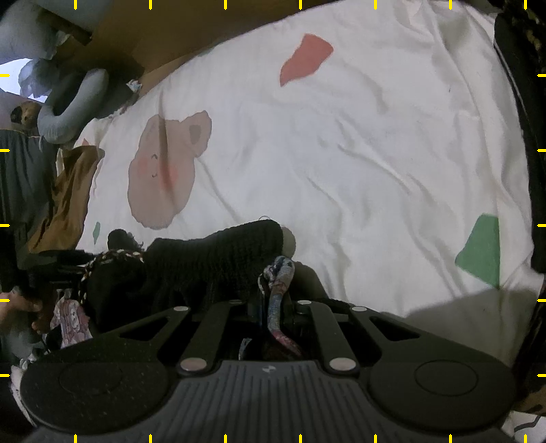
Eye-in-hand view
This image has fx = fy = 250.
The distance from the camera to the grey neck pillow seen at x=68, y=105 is 0.495 meters.
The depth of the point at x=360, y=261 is 0.148 meters.
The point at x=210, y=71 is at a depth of 0.309 meters.
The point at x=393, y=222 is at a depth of 0.143 meters.
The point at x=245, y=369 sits 0.056 meters from the camera.
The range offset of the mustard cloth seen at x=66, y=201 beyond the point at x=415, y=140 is 0.351 meters.
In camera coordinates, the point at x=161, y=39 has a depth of 0.399 meters.
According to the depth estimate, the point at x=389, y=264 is 0.137 meters from the camera.
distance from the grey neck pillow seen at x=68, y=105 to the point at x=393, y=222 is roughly 0.832 meters
